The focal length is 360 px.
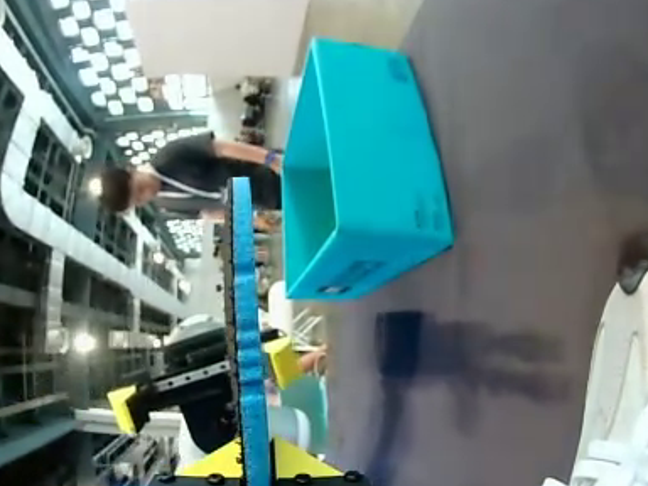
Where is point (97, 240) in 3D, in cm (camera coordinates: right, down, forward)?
(-473.8, -22.7, 643.0)

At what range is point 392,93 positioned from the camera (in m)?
0.432

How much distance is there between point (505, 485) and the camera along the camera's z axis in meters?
0.237

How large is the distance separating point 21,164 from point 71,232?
1806mm

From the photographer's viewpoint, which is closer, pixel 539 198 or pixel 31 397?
pixel 539 198

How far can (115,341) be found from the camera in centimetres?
663.3

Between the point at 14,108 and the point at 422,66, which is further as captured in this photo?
the point at 14,108

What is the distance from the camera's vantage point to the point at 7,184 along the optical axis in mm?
3685

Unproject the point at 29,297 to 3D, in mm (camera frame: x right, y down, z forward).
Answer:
(-5005, 724, 4510)

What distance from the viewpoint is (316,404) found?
1400 mm

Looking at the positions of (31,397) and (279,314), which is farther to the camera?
(31,397)

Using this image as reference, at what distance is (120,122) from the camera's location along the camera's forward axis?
690.1 centimetres

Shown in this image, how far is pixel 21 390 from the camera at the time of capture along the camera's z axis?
4090mm

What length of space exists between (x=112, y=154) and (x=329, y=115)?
8.521 metres

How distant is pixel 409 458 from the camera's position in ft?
1.371

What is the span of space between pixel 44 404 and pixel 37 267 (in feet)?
8.576

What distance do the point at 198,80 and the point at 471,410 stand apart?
7655 mm
